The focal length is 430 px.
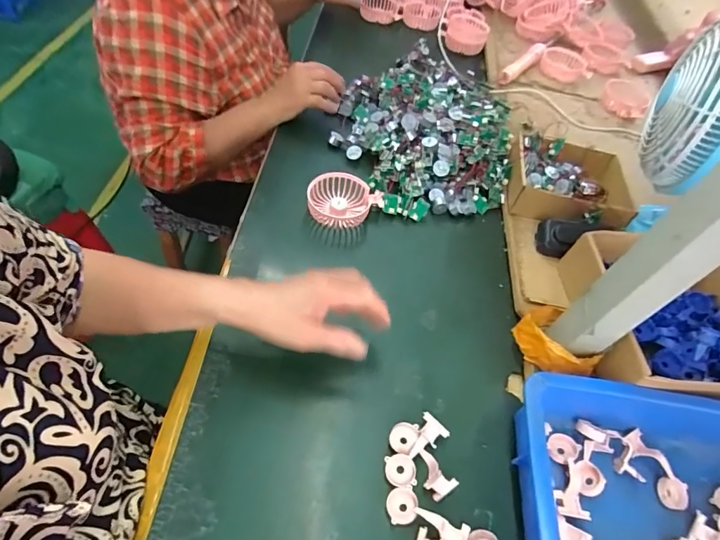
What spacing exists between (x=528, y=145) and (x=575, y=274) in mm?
214

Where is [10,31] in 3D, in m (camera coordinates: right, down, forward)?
(-1.536, -1.047, 1.906)

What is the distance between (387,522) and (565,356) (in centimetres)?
24.5

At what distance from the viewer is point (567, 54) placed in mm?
891

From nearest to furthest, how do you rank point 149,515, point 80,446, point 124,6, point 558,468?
point 80,446, point 149,515, point 558,468, point 124,6

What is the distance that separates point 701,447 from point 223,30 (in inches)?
34.15

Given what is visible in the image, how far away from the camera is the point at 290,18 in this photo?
1085mm

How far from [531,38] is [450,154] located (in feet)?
1.721

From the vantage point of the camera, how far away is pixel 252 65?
0.806m

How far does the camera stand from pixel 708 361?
470 millimetres

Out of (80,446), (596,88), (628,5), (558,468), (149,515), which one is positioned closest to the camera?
(80,446)

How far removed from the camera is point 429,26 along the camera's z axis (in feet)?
3.285

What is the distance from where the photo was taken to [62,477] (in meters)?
0.276

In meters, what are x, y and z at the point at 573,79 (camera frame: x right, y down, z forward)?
(0.429, -0.382, 0.871)

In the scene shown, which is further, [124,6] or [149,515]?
[124,6]

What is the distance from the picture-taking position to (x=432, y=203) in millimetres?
634

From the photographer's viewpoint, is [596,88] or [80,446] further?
[596,88]

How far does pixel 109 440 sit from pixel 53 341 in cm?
8.5

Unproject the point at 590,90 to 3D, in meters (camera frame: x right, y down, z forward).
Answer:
(0.454, -0.354, 0.855)

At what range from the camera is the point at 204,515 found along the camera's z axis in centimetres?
38.3

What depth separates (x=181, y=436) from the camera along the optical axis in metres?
0.423

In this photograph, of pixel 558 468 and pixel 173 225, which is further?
pixel 173 225

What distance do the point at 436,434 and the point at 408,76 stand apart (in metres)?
0.576
